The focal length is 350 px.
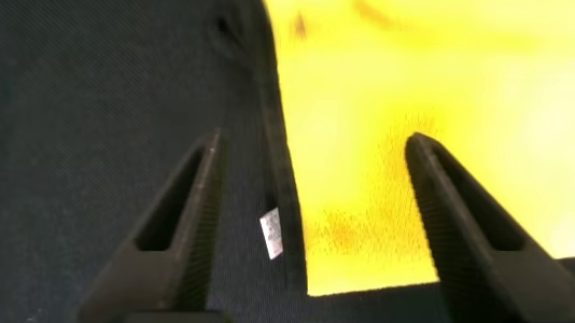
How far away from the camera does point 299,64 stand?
166 millimetres

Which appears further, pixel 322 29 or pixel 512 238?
pixel 322 29

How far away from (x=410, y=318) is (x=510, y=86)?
0.134 metres

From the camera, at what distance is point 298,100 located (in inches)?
6.61

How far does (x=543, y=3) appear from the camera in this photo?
0.164m

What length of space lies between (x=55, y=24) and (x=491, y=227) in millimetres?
209

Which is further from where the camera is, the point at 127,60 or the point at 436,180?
the point at 127,60

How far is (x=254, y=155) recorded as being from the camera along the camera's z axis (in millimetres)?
183

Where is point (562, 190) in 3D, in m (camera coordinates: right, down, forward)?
(0.134, 0.014, 0.170)

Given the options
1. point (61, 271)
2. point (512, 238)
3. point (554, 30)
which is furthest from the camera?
point (61, 271)

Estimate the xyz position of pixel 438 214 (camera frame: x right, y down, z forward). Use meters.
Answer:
(0.044, 0.016, 0.102)

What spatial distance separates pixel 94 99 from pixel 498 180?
20.6cm

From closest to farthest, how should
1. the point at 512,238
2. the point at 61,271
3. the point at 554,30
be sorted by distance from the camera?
1. the point at 512,238
2. the point at 554,30
3. the point at 61,271

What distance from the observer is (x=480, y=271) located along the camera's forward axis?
0.079 meters

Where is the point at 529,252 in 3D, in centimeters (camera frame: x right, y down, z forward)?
(5.5, 2.1, 7.9)

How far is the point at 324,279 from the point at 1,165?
7.13 inches

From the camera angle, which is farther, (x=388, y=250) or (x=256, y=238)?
(x=256, y=238)

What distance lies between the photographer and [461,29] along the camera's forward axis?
16.7 cm

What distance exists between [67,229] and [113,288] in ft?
0.486

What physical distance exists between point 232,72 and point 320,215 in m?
0.084

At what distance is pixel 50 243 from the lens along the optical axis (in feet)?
0.625

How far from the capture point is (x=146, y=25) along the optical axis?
17.3 centimetres

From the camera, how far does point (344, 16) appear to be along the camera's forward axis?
165 millimetres
